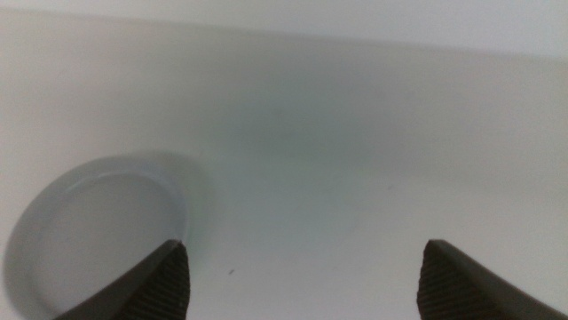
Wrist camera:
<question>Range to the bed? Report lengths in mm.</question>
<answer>I don't see any bed in this image.</answer>
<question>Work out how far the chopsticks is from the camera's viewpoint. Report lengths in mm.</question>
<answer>I don't see the chopsticks anywhere in the frame.</answer>
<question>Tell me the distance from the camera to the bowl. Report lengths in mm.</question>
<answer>449 millimeters.</answer>
